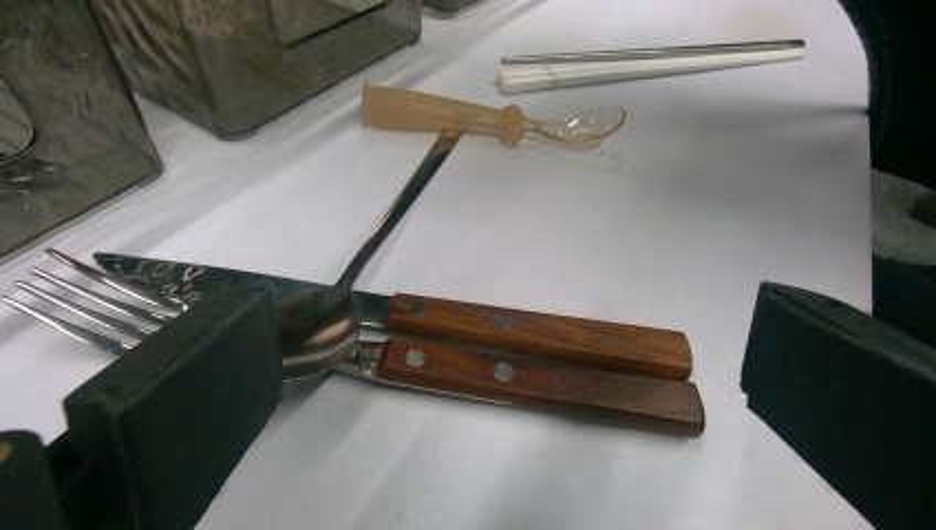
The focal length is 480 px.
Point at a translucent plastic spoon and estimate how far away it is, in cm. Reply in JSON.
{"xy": [398, 109], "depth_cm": 23.0}
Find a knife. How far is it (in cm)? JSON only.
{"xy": [614, 347], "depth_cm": 15.0}
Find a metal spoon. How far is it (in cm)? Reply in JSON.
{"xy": [321, 321], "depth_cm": 13.4}
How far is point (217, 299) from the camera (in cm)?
7.7
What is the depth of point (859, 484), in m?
0.066
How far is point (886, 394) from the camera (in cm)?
6.2
